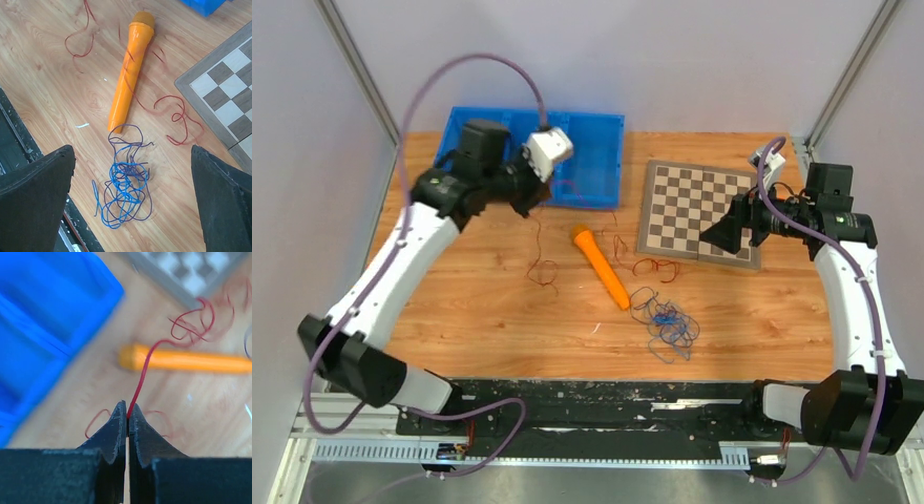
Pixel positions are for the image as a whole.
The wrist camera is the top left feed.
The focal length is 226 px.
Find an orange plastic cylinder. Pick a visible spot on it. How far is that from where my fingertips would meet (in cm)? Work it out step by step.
Where the fingertips would meet: pixel (129, 152), depth ≈ 14.9 cm
Orange plastic cylinder: pixel (128, 78), depth ≈ 41.3 cm
Forward = object depth − fingertip depth = 41.3 − 14.9 = 26.4 cm
Right of the fingertips ≈ -1.3 cm
Down from the fingertips ≈ -10.3 cm
Total distance = √(forward² + right² + down²) = √(26.4² + (-1.3)² + (-10.3)²) = 28.4 cm
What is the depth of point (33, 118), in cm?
52.2
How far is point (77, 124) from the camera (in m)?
0.472
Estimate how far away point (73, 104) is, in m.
0.488
